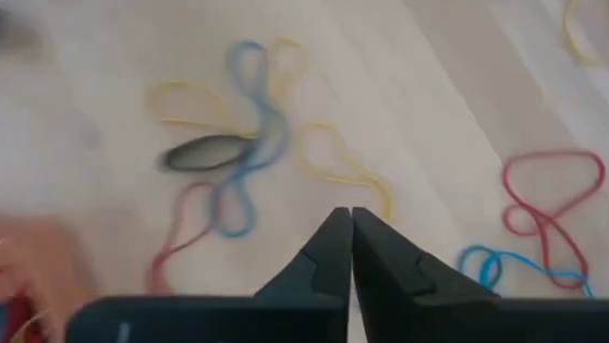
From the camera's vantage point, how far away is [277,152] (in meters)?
0.243

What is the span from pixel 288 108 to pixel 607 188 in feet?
0.720

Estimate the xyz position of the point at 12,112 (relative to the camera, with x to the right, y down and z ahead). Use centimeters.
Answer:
(-21.1, -4.2, 25.4)

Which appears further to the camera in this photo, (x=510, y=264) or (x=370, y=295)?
(x=510, y=264)

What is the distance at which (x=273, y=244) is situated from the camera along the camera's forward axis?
0.239m

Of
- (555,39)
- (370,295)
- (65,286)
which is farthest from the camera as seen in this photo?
(555,39)

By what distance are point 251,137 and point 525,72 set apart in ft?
0.634

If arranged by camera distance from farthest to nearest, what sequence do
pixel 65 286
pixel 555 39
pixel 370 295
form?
1. pixel 555 39
2. pixel 65 286
3. pixel 370 295

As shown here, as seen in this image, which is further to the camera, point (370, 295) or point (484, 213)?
point (484, 213)

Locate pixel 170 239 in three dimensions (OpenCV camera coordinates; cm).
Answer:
(-9.2, 4.6, 24.3)

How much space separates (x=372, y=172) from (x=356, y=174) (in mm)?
10

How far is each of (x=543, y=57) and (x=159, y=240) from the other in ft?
0.955

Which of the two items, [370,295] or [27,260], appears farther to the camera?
[27,260]

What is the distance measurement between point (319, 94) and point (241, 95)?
5.5 centimetres

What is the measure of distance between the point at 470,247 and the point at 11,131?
1.085 ft

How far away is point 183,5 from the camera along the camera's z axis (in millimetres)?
253

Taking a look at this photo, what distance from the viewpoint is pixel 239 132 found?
0.804 feet

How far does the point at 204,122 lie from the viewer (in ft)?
0.809

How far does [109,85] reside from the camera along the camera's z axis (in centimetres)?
25.2

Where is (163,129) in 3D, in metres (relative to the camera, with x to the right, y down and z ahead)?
(-0.098, -0.030, 0.248)

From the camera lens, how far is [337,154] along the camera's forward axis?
0.241m

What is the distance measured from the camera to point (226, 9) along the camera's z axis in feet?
0.824

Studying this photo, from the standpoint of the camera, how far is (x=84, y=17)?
25.6 cm
